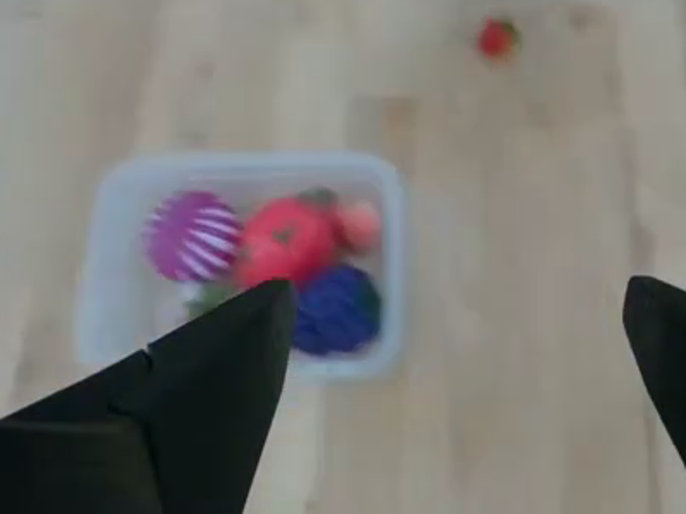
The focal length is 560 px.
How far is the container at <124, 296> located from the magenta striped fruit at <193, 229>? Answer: 5.4 centimeters
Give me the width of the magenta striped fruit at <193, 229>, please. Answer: 5.1 centimeters
